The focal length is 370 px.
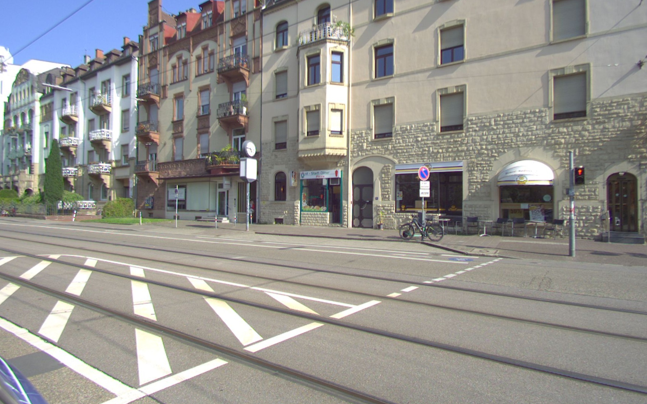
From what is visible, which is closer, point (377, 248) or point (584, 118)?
point (377, 248)

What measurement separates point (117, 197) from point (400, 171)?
30740mm

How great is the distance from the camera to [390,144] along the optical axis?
21016mm

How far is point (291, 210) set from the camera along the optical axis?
24738 mm

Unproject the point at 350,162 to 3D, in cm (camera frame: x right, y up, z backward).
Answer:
(163, 228, -2240)

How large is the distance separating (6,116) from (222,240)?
61276 millimetres

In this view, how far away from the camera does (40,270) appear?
781 cm

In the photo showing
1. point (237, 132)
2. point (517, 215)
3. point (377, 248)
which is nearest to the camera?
point (377, 248)

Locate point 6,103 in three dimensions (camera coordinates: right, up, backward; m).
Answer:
(-55.37, 16.79, -62.35)

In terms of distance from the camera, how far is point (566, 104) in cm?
1677

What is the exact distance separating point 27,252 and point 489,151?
1889 centimetres

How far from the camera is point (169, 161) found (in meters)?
32.6

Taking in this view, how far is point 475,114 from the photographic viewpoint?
1865 centimetres

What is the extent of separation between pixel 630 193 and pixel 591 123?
3.19 meters

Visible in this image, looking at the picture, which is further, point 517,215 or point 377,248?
point 517,215

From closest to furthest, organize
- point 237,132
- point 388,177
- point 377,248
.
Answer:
point 377,248 → point 388,177 → point 237,132

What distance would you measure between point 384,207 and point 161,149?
73.6 ft

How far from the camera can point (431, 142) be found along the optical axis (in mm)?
19778

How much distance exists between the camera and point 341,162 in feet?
74.2

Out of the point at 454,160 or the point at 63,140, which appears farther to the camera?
the point at 63,140

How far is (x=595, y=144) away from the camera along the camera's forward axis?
52.6 ft

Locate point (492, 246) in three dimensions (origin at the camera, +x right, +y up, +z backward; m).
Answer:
(6.36, -1.64, -14.35)

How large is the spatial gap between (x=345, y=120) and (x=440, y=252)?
1145cm
